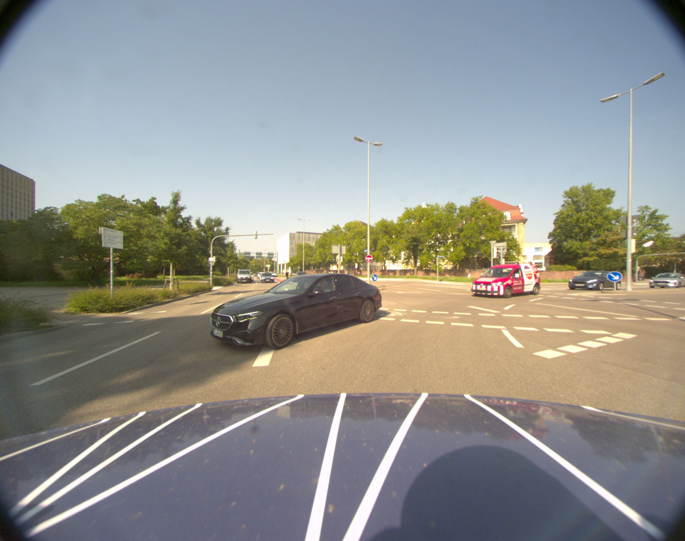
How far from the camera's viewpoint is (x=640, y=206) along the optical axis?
48.8 metres

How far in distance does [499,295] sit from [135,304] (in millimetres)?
17100

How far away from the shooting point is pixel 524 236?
61.9 m

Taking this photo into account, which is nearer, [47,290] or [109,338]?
[109,338]

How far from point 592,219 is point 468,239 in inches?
1123

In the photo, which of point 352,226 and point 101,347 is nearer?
point 101,347

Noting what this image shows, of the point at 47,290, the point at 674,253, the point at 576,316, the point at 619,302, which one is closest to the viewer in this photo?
the point at 576,316

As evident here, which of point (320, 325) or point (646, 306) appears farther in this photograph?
point (646, 306)

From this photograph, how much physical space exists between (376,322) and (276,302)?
3.21 metres

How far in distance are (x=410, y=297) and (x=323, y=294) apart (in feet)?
28.9

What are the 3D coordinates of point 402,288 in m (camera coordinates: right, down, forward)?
(5.13, 1.32, 21.07)

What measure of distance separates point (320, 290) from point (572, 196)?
3053 inches

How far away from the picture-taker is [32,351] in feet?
17.7

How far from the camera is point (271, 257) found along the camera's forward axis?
72.6 m

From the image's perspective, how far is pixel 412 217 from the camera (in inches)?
2433

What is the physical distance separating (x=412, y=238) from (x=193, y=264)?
1433 inches

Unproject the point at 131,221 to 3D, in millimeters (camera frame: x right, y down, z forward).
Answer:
(-17498, -4248, 19853)

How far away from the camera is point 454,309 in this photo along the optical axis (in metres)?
9.99

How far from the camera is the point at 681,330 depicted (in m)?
6.06

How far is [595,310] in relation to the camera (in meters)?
9.04

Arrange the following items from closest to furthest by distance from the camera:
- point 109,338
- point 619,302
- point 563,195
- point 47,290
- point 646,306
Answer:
1. point 109,338
2. point 646,306
3. point 619,302
4. point 47,290
5. point 563,195

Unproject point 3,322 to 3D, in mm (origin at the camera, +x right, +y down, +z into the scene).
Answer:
(-8345, 1196, 5887)

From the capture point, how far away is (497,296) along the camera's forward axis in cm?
1209
